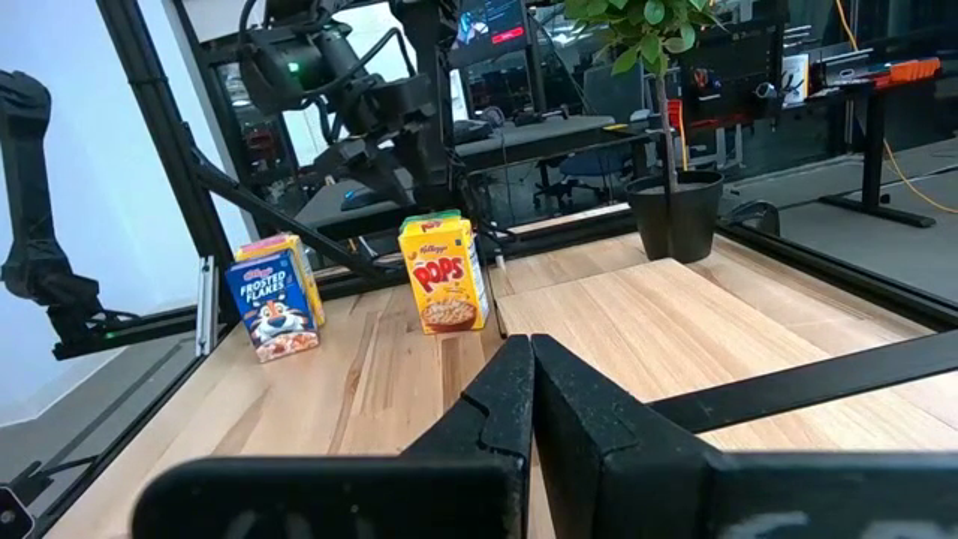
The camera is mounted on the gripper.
The gripper's maximum opening is 20 centimeters. Is the blue cereal box @ x=264, y=279 narrow enough to go between the fingers? (Y/N) -> Y
How should the blue cereal box @ x=264, y=279 be displaced, using the camera's left/right, up/down and forward/back directions, so that it sits where the yellow box @ x=437, y=246 is? -> 20.7 centimeters to the right / 3.6 centimeters up / 4.0 centimeters back
